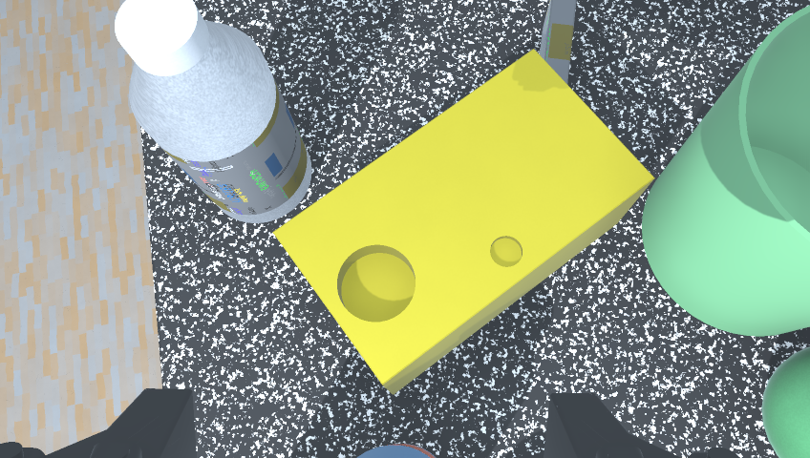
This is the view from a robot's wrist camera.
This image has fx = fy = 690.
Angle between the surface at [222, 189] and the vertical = 0°
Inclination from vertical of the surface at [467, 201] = 90°
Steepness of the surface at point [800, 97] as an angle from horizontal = 89°
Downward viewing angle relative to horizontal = 73°
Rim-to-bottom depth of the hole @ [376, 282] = 0.5 inches
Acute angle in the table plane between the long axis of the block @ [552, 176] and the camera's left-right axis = 37°
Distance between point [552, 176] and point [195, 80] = 6.1 inches
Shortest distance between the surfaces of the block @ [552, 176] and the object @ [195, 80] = 1.2 inches
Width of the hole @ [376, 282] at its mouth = 1.3 inches
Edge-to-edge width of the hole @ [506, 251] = 0.5 inches
